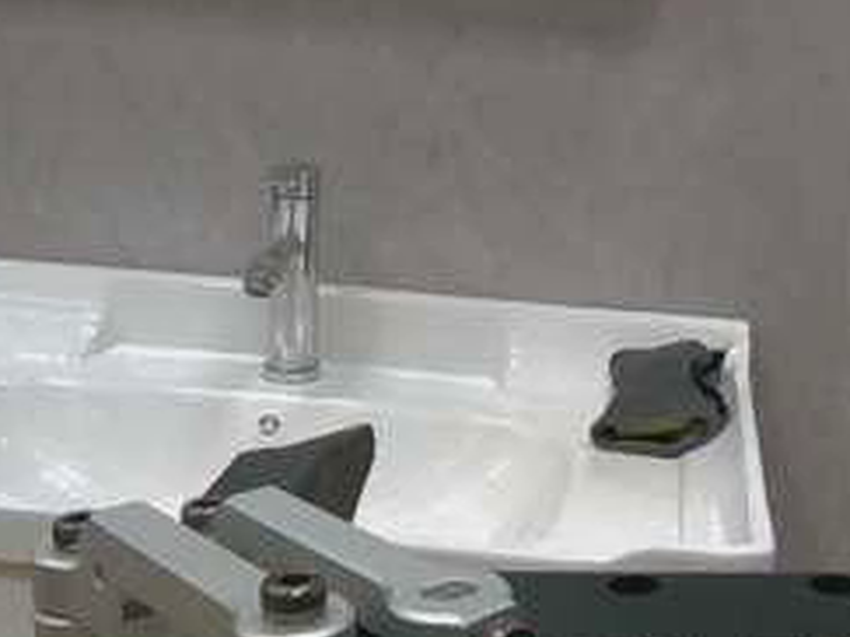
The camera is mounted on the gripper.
Question: How much is the width of the towel at (662,393)? Tell me briefly.
Answer: It's about 0.096 metres across.

